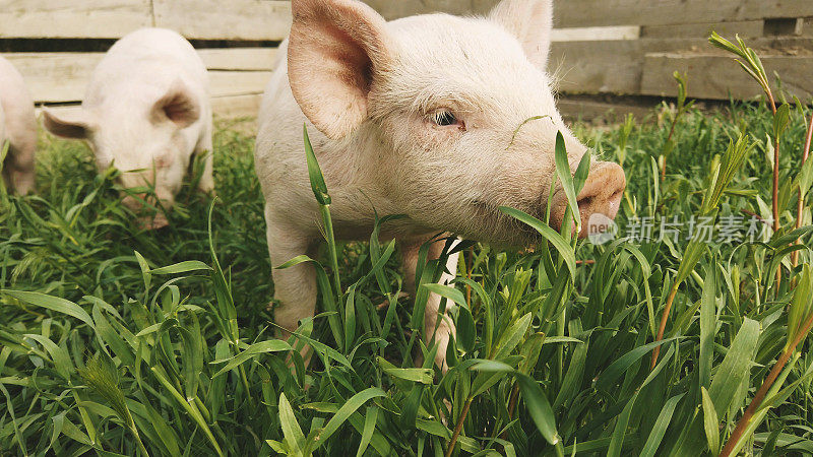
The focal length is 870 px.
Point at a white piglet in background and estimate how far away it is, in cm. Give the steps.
Pixel: (145, 116)
Edge pixels: (143, 28), (151, 227)
Size in pixels = √((151 - 143)² + (227 - 28)²) = 199 px
Actual size ≈ 29.0 cm
Depth = focal length · actual size / size in pixels = 870 · 29.0 / 199 = 126.8 cm
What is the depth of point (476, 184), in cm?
75.1
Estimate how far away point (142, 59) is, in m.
1.335
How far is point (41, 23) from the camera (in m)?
1.615
